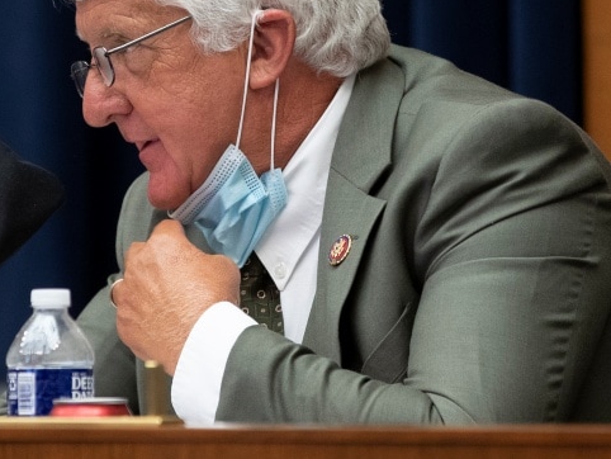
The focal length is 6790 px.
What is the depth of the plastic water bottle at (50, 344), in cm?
469.5
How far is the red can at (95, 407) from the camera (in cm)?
445.8
